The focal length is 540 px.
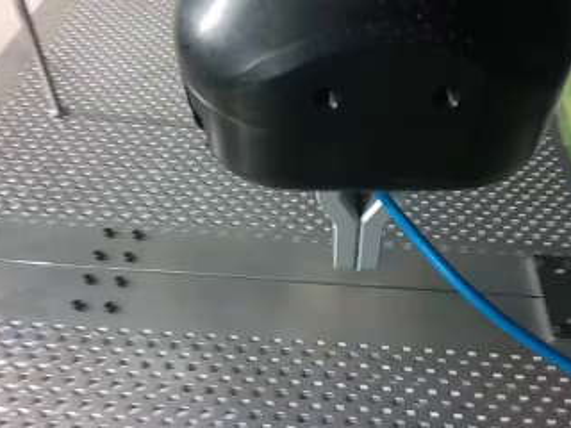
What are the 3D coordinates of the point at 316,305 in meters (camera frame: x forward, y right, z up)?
(0.523, 0.030, -0.089)

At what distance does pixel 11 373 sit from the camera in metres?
0.476

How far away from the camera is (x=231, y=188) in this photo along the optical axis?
63.1cm

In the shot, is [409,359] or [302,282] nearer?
[409,359]

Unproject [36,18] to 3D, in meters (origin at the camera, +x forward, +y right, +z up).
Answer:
(0.883, -0.387, 0.304)

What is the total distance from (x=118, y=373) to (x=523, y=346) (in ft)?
1.203

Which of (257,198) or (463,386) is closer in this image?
(463,386)

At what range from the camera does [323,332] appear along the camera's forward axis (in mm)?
502

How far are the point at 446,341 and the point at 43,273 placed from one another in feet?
1.298

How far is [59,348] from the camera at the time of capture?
0.493 m

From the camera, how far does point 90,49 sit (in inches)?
32.52

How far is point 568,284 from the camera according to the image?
0.535m

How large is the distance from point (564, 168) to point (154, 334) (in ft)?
1.694

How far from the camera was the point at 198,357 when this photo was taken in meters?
0.486

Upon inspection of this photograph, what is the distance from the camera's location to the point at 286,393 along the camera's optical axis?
18.26 inches

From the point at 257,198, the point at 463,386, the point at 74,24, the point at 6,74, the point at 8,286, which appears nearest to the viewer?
the point at 463,386

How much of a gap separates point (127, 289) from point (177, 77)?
0.359 meters

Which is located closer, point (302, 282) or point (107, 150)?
point (302, 282)

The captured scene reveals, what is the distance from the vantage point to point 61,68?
0.791 meters

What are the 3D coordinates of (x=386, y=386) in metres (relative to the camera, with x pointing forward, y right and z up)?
(0.466, 0.088, -0.151)

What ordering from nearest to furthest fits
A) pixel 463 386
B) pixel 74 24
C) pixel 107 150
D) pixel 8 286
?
pixel 463 386
pixel 8 286
pixel 107 150
pixel 74 24

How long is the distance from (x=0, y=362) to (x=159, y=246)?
0.174 m
